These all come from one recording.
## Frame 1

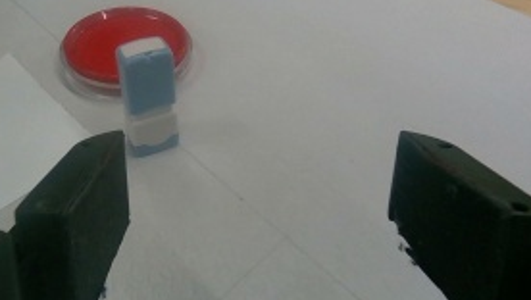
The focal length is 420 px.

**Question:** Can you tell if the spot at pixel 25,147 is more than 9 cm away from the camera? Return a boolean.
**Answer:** true

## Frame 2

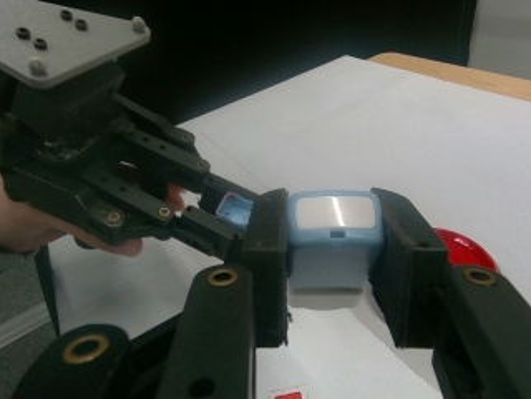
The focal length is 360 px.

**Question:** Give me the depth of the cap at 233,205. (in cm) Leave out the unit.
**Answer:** 18.6

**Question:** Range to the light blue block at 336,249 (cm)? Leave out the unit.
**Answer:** 8.4

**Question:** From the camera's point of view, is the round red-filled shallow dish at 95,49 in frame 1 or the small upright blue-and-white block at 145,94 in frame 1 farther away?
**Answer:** round red-filled shallow dish

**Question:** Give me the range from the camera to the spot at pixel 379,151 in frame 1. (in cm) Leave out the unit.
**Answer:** 23.4

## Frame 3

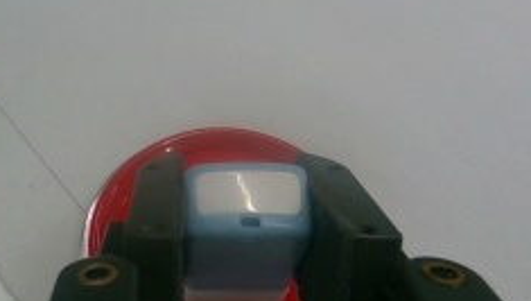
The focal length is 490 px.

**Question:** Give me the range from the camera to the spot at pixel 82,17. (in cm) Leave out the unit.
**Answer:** 20.5

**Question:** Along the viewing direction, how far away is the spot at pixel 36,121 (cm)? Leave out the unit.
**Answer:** 16.6

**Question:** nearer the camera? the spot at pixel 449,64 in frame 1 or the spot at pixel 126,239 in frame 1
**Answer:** spot at pixel 126,239 in frame 1

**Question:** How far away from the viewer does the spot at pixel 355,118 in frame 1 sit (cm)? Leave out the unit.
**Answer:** 24.9

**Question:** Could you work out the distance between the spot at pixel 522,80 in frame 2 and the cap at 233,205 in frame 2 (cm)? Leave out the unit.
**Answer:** 48.2

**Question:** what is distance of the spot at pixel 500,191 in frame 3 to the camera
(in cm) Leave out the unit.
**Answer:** 17.6

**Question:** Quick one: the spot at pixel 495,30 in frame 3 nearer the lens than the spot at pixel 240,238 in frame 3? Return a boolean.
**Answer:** false

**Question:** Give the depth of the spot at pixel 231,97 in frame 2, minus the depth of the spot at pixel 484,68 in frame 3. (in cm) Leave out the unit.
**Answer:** 40.6

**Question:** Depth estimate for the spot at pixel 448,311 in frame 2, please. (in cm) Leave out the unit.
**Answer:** 6.5

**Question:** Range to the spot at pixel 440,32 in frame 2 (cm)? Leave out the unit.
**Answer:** 102.0

